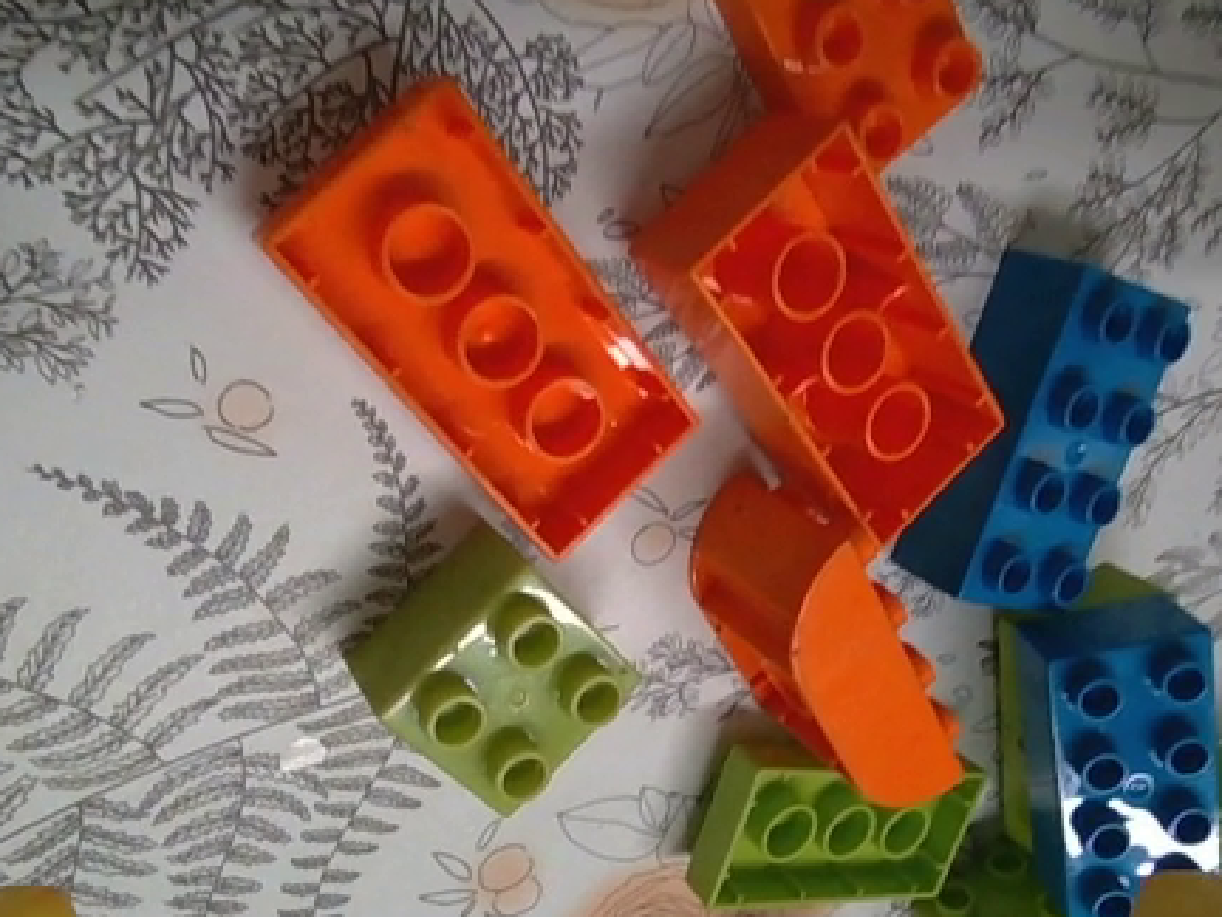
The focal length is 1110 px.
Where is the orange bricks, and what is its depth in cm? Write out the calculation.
Pixel: (473, 352)
Edge pixels: (347, 154), (644, 476)
Apparent span = sqrt((644 - 347)^2 + (476 - 154)^2) = 438 px
Physical span ≈ 6.4 cm
Depth = focal length * physical span / apparent span = 1110 * 6.4 / 438 = 16.2 cm
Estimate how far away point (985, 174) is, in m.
0.196
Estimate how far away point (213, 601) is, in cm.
16.1
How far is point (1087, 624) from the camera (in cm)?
21.7
